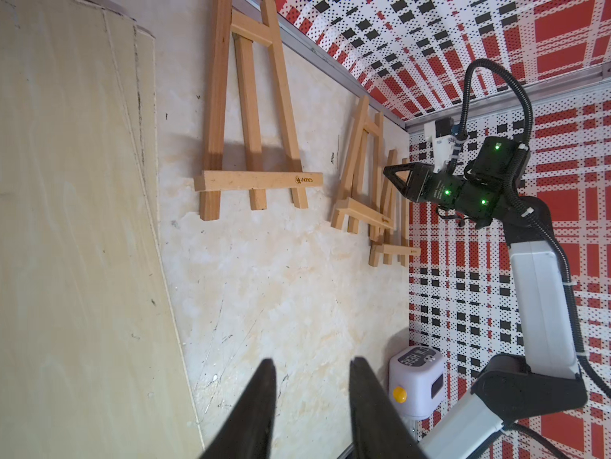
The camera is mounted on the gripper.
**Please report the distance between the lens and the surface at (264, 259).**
15.2 in, roughly.

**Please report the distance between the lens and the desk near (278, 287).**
16.0 in, roughly.

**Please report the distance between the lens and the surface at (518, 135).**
25.1 in, roughly.

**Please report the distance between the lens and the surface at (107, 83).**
9.3 in, roughly.

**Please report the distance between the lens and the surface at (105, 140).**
9.3 in, roughly.

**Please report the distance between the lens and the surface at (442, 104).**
27.8 in, roughly.

